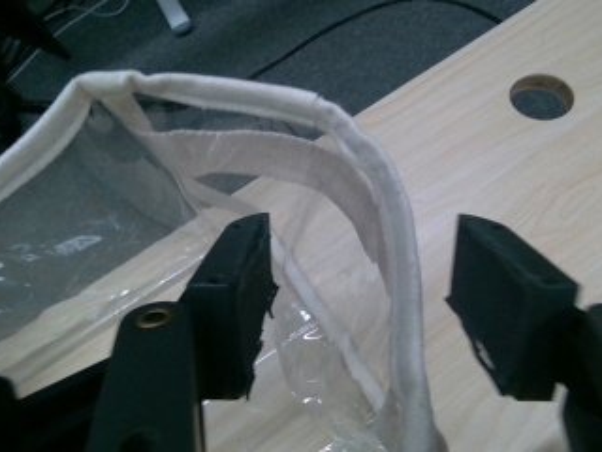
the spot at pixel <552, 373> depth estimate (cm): 7
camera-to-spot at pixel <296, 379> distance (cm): 27
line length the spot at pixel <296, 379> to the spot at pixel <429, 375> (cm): 9
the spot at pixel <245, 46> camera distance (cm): 138
